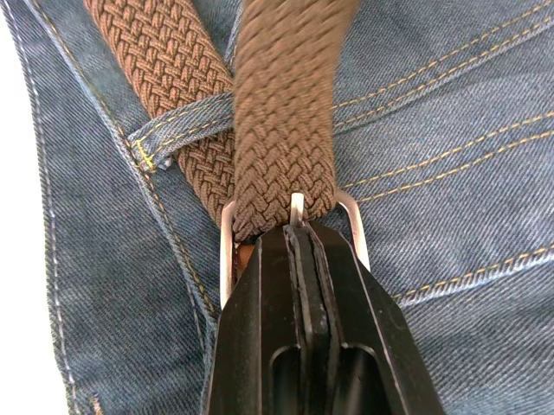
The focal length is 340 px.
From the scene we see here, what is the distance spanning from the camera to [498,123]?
0.368 feet

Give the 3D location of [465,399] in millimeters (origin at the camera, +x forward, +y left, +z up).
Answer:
(88, -50, -52)

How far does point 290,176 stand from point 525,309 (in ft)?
0.25

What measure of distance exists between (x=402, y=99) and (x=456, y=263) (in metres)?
0.06

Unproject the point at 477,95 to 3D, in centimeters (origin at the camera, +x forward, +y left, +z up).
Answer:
(11.7, -7.0, 3.9)

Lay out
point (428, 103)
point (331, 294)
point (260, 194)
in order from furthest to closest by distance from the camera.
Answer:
point (428, 103) > point (260, 194) > point (331, 294)

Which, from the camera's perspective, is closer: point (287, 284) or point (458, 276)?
point (287, 284)

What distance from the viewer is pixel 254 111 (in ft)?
0.31

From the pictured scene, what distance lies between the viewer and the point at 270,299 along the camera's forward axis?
6.2cm

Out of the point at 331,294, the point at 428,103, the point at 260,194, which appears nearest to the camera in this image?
the point at 331,294

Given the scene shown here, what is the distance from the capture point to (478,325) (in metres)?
0.09

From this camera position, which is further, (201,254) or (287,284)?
(201,254)

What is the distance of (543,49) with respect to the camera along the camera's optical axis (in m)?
0.12

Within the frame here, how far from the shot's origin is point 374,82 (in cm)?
12.2

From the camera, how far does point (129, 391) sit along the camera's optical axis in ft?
0.31

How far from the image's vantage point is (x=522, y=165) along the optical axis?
0.11m

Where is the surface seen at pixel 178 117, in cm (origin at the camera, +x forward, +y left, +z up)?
(11.0, 3.2, 2.9)

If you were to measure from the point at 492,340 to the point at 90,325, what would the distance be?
0.12m

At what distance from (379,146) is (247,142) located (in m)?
0.05

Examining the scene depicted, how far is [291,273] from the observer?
6.8 centimetres

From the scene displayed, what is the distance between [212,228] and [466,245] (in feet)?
0.25

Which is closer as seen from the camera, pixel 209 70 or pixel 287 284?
pixel 287 284

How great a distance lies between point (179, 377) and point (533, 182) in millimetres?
121
